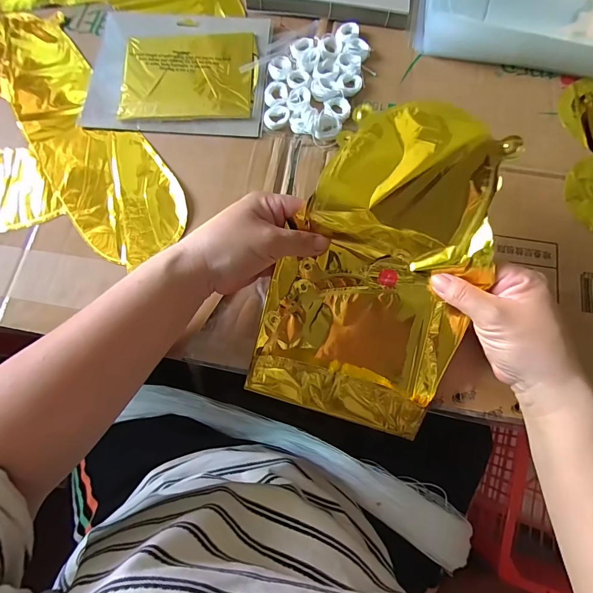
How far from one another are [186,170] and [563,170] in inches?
15.50

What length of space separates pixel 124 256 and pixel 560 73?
522mm

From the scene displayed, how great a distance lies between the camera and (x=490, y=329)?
25.6cm

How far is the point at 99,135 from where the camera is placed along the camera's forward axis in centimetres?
38.6

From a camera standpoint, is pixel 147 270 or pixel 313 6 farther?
pixel 313 6

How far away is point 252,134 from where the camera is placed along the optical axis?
0.379 metres

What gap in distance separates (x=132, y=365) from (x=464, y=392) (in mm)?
277

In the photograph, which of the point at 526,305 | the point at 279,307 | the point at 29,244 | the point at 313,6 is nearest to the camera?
the point at 526,305

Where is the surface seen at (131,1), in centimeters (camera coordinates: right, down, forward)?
(-21.2, -37.8, 44.5)

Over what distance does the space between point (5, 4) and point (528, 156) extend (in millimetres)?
668

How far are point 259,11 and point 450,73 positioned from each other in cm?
24.7

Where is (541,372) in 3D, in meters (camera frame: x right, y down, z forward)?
(0.170, 0.053, 0.245)

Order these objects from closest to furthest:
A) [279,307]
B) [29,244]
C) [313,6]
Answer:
[279,307], [29,244], [313,6]

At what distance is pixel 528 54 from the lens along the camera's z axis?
39.0cm

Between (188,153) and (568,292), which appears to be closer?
(568,292)

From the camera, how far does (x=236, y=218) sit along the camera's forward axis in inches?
10.63

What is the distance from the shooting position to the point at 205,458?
0.410 m

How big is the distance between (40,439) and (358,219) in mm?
269

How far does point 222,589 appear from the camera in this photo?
7.91 inches

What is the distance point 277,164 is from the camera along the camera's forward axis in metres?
0.373

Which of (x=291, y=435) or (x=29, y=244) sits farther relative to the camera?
(x=291, y=435)

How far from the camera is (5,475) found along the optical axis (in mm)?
221

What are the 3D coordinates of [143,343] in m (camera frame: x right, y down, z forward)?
(-0.111, 0.034, 0.257)
